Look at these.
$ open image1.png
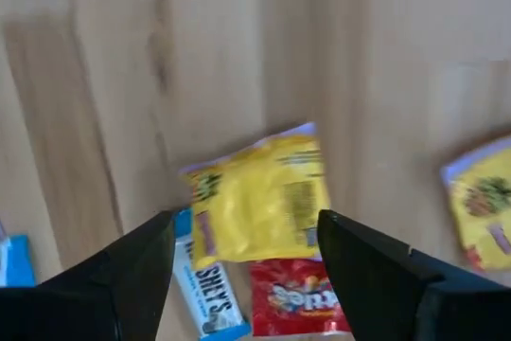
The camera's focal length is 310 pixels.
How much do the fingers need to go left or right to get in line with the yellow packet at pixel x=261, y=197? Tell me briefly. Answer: Best guess: 0.9 cm right.
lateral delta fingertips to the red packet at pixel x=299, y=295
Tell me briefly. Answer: 3.4 cm right, roughly.
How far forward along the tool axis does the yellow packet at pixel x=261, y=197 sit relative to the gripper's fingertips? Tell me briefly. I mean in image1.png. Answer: Roughly 4.0 cm ahead of the tips.
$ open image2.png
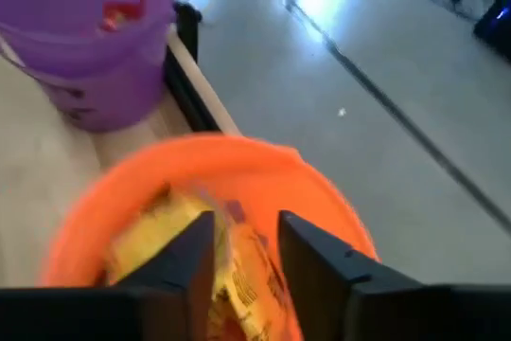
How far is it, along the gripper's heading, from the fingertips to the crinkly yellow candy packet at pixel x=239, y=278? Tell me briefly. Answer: 2.9 cm from the fingertips.
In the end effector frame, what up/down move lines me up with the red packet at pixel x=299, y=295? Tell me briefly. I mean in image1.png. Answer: Go 7.4 cm down.
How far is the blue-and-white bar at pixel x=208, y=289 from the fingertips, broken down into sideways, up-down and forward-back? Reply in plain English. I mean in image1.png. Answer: 1.9 cm left, 7.5 cm down and 5.1 cm forward to reach the blue-and-white bar at pixel x=208, y=289.
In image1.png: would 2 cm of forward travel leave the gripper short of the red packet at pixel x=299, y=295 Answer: Yes.
